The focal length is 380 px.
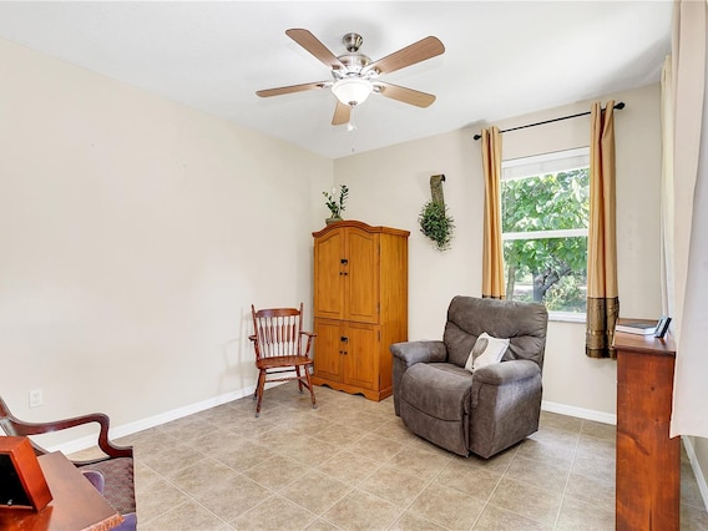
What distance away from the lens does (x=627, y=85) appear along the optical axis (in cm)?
300

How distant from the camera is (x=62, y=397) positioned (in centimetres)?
259

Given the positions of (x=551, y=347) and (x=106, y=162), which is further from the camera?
(x=551, y=347)

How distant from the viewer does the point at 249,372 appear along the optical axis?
386 cm

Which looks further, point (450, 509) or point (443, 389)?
point (443, 389)

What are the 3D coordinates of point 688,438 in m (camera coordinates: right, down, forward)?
(2.32, 1.20, 2.68)

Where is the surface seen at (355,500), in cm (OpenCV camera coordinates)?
(1, 129, 209)

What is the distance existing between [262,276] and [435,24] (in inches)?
107

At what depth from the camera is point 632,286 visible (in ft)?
10.0

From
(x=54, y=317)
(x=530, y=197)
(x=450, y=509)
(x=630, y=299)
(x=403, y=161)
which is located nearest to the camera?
(x=450, y=509)

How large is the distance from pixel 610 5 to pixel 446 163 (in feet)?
6.47

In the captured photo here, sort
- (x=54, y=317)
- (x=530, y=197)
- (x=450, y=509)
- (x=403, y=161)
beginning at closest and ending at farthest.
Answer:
1. (x=450, y=509)
2. (x=54, y=317)
3. (x=530, y=197)
4. (x=403, y=161)

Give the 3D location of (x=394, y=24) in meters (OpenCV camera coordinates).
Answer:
(0.24, -1.42, 2.25)

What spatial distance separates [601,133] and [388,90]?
187 centimetres

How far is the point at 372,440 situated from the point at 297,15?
2.83m

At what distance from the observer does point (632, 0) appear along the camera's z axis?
2.08m

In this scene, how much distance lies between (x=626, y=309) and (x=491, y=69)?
2154mm

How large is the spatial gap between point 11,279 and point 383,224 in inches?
131

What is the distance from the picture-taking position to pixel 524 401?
2606 millimetres

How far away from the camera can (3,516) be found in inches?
31.1

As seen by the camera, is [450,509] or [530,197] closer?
[450,509]

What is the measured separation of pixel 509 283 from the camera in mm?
3765

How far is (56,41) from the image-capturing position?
7.90ft
